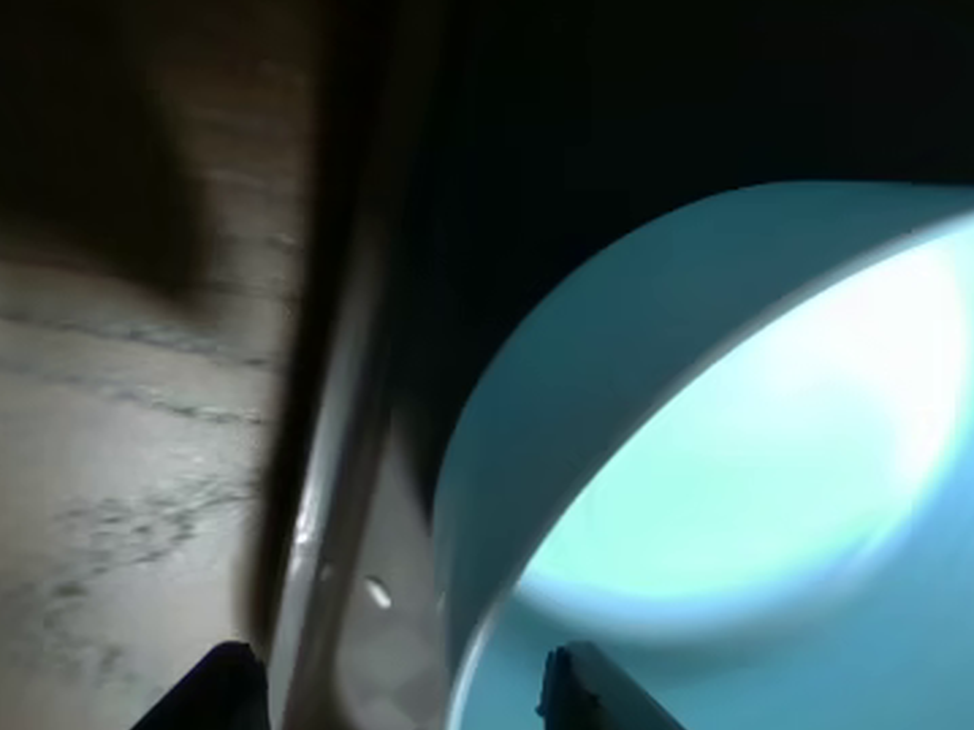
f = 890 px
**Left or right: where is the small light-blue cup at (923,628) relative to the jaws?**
Right

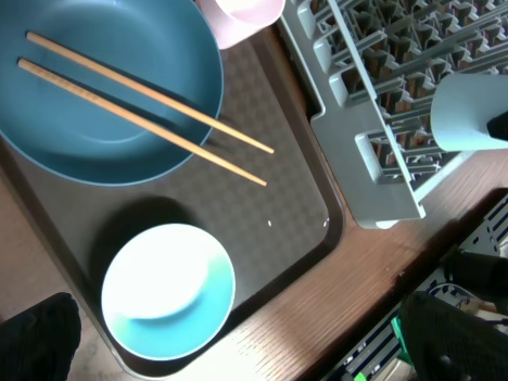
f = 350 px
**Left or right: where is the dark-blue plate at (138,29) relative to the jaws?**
Left

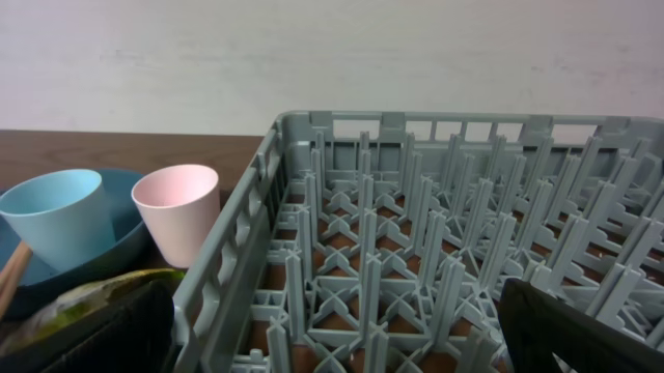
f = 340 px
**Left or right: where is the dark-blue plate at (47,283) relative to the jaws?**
Left

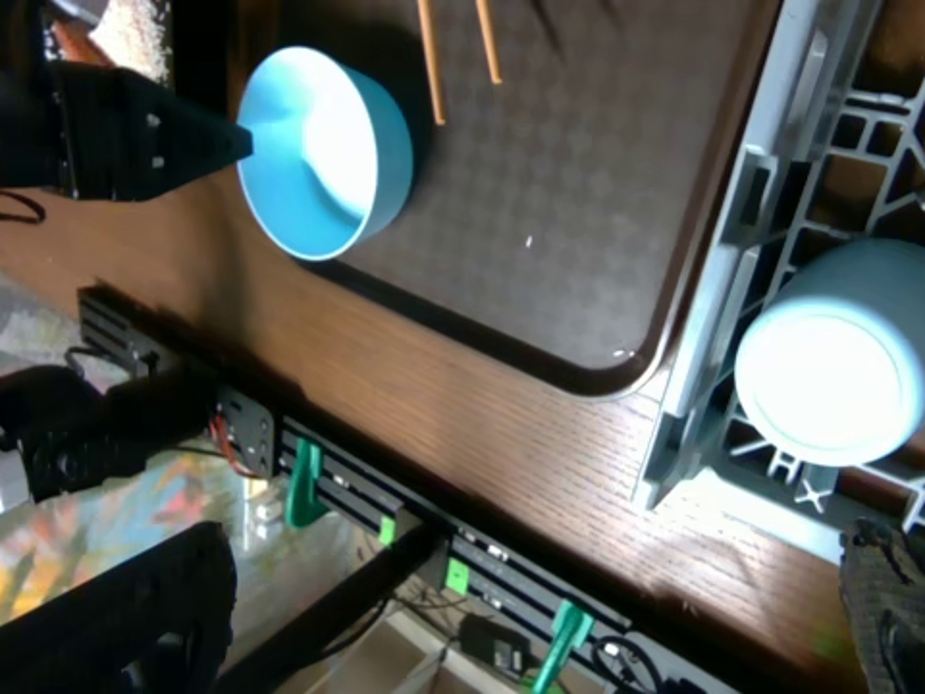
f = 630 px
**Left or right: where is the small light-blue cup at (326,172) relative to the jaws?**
Left

